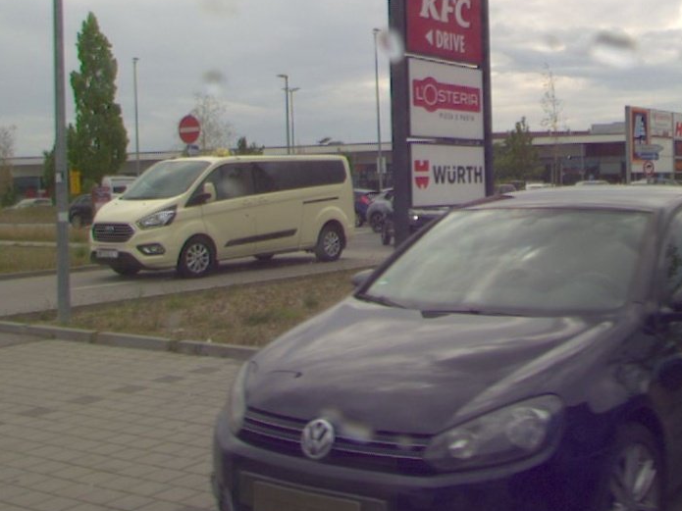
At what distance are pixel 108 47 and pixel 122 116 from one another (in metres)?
2.10

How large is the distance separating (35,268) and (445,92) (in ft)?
29.3

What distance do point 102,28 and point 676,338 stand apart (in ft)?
97.0

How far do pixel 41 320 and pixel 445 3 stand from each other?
6885 mm

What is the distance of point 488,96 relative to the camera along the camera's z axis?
14882mm

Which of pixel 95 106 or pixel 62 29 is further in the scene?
pixel 95 106

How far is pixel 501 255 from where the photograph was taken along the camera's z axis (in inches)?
223

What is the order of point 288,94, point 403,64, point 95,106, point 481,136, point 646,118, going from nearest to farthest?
point 403,64
point 481,136
point 95,106
point 646,118
point 288,94

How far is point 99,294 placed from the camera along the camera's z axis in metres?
14.1

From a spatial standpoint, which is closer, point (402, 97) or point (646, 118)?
point (402, 97)

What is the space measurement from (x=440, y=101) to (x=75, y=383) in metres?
7.51

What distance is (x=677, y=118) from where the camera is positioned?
44.5 metres

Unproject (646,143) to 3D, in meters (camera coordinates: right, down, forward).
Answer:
(13.73, -4.82, 41.71)

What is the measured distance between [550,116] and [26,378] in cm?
3760

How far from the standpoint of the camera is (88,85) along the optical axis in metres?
30.8

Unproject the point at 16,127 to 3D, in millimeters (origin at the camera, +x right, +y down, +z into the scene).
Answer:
(-21819, -8468, 68423)

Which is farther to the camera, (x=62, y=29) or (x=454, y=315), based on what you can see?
(x=62, y=29)

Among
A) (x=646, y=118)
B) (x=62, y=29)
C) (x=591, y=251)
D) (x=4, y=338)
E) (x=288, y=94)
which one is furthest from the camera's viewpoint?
(x=288, y=94)

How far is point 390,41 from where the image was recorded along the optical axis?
516 inches

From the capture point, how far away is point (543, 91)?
43612mm

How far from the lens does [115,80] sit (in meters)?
31.1

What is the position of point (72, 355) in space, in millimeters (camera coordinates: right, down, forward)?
(-2421, 867, 9246)

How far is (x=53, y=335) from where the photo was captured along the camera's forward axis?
1029cm
